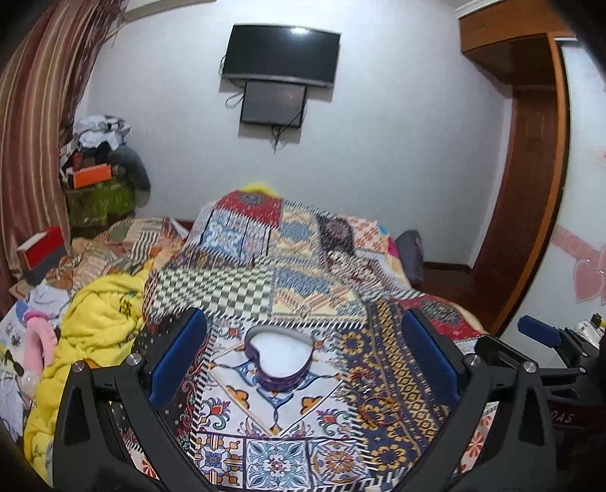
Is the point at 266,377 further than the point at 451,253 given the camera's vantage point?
No

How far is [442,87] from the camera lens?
4.186 feet

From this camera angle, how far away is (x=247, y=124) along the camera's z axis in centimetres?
137.7

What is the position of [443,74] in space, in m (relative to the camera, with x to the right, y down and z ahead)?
(1.109, -1.351, 1.224)

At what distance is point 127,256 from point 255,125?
112.2 centimetres

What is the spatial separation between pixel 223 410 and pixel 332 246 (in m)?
0.67

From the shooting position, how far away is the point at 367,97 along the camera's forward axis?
1.33 metres

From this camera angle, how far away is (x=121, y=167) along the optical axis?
1156 millimetres

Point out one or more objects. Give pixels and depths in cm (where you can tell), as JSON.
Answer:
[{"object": "bracelet", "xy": [379, 411]}, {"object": "purple heart-shaped box", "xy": [279, 360], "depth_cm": 28.6}, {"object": "crumpled yellow blanket", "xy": [95, 333]}]

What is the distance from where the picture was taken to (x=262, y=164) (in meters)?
1.50

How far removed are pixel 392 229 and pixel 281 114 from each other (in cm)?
119.8

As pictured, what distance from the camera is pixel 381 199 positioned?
1663 mm

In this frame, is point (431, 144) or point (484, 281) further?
point (484, 281)

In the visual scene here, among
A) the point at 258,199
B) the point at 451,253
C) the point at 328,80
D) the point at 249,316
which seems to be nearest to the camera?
the point at 249,316

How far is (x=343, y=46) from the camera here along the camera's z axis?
1.16m

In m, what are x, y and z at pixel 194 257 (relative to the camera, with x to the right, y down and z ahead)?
(-0.302, 0.038, 0.589)

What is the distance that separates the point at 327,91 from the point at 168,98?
112.9cm

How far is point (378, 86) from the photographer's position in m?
1.29
